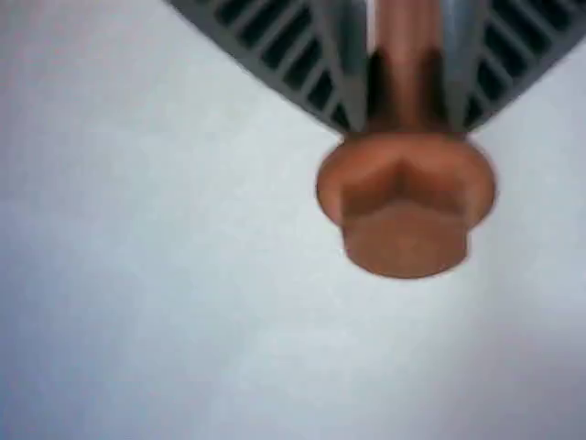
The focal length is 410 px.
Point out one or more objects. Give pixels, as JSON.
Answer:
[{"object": "bolt", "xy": [402, 205]}]

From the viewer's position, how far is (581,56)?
0.481ft
